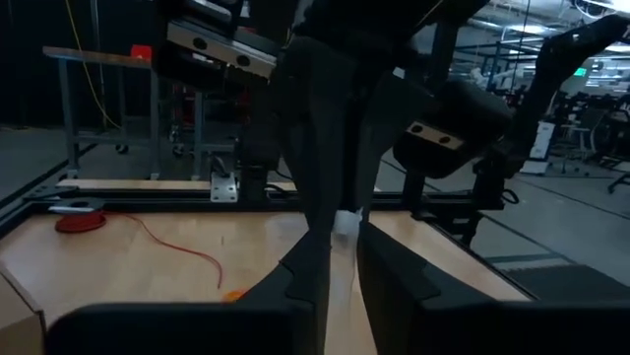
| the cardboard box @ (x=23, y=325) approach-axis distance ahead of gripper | 0.102 metres |
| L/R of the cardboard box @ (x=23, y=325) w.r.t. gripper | left |
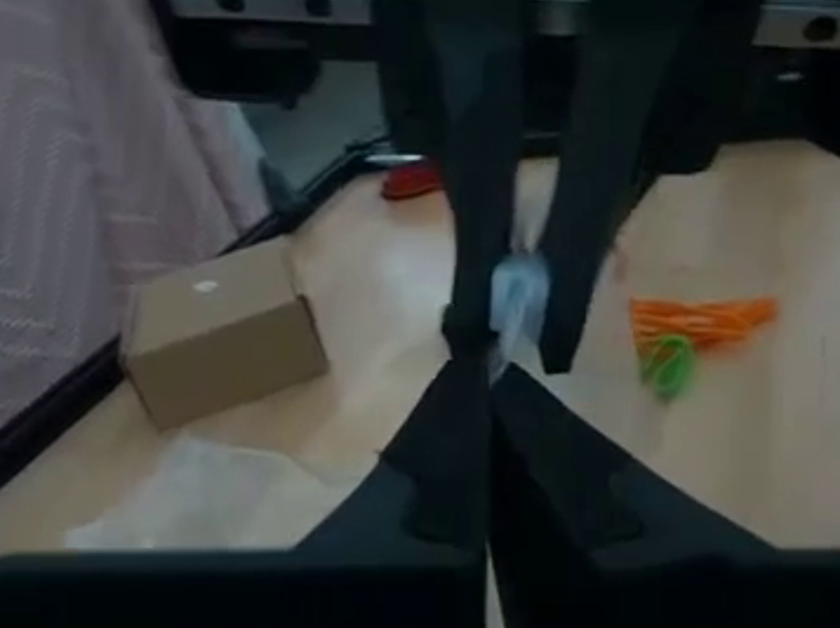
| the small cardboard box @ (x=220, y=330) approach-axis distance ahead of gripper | 0.282 metres |
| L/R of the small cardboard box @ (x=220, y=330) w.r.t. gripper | left |
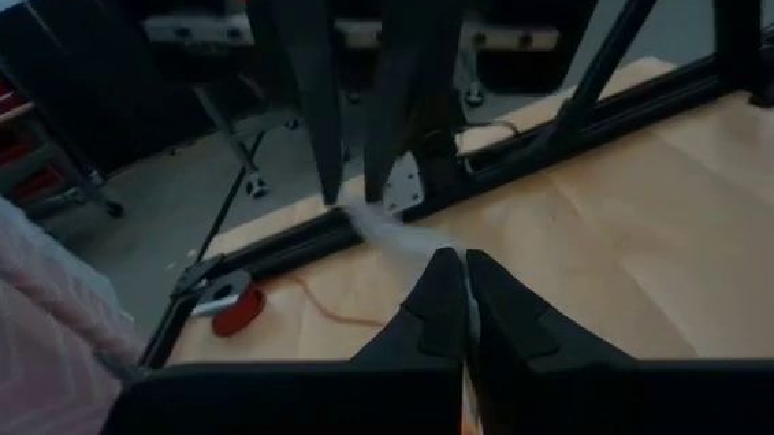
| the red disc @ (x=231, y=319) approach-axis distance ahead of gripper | 0.302 metres |
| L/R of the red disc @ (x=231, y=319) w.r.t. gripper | left |
